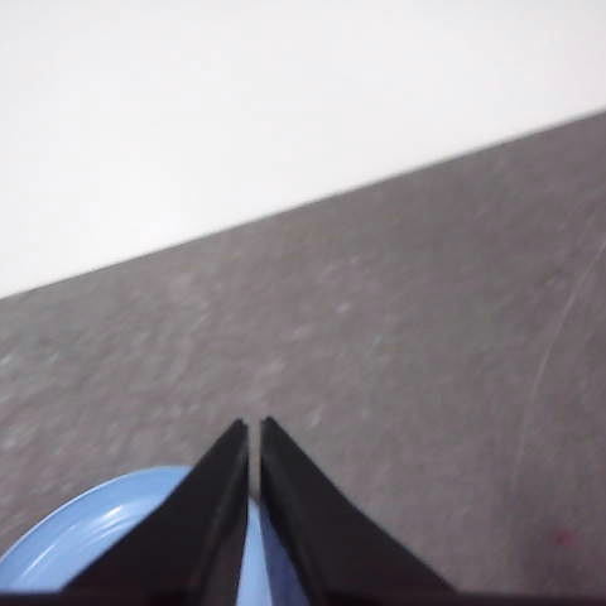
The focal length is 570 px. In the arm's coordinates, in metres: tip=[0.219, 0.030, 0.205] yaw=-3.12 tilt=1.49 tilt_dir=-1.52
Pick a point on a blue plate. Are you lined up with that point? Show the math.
Blue plate: pixel (91, 544)
Going straight down, the gripper lands: below the picture
Gap right in the picture ≈ -0.184 m
Gap up in the picture ≈ 0.164 m
Picture right, in the arm's axes = (cos(yaw), sin(yaw)) = (cos(-3.12), sin(-3.12)) = (-1.000, -0.022)
Picture up, in the arm's axes = (-sin(yaw), cos(yaw)) = (0.022, -1.000)
Move = gap right * picture right + gap up * picture up = -0.184 * (-1.000, -0.022) + 0.164 * (0.022, -1.000) = (0.188, -0.160) m
New position = tip + move = (0.219, 0.030) + (0.188, -0.160) = (0.407, -0.130) m
Distance to move = sqrt(0.188^2 + (-0.160)^2) = 0.247 m
Lined up (within 0.02 m)? 0.247 >= 0.02, so no
